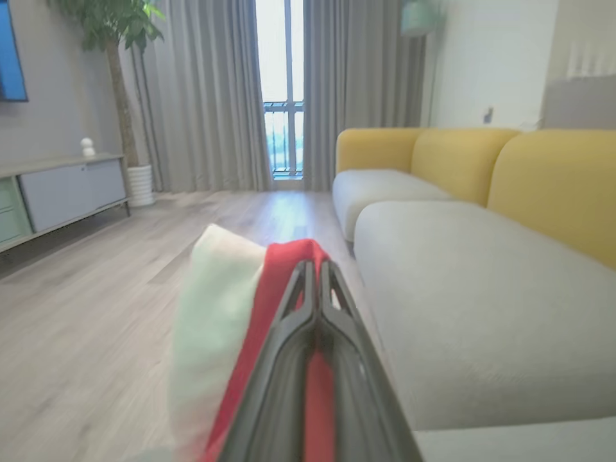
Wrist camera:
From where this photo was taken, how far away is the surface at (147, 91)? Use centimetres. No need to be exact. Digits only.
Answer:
329
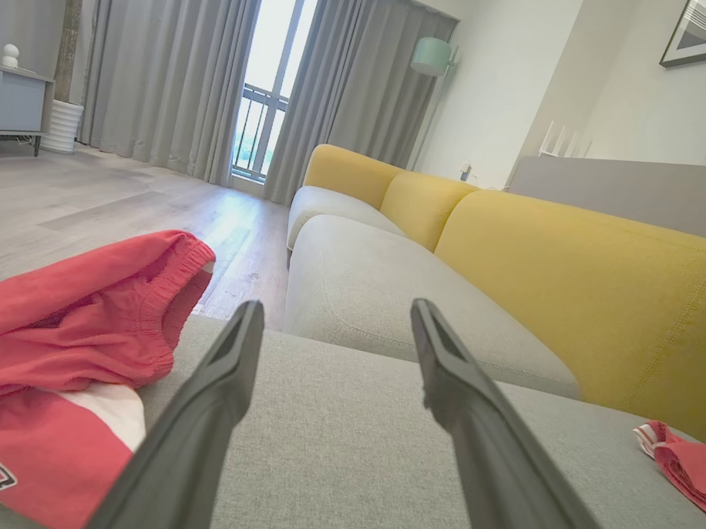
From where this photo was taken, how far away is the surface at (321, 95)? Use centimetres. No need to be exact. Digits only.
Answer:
349
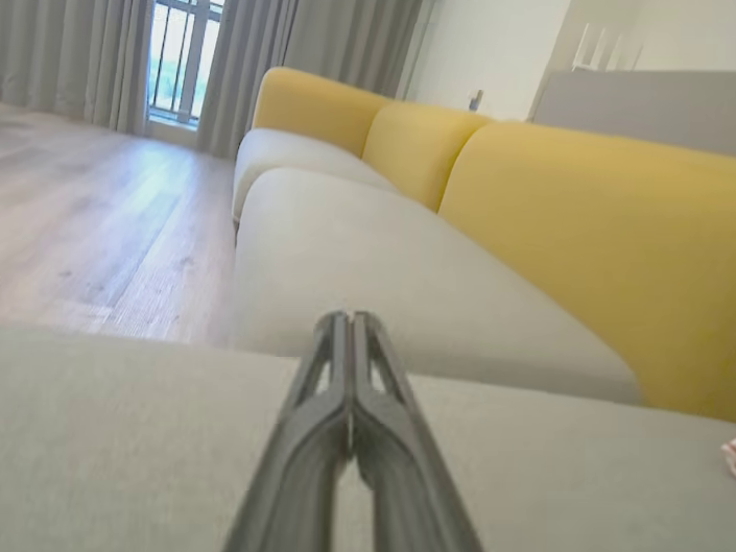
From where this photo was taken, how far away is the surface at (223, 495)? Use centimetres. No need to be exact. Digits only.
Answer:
25
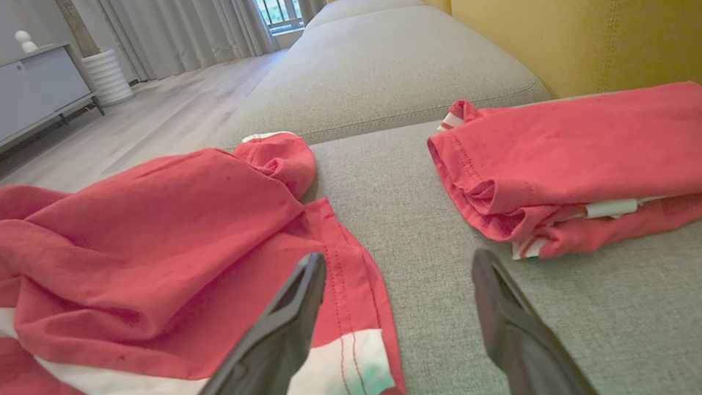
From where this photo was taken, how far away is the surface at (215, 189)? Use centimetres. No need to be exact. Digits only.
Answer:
20
